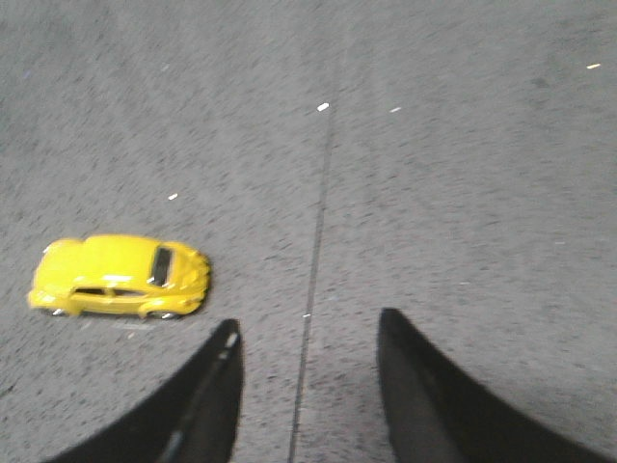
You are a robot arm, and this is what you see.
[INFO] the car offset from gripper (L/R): 12.1 centimeters left
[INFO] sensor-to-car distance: 27.7 centimeters
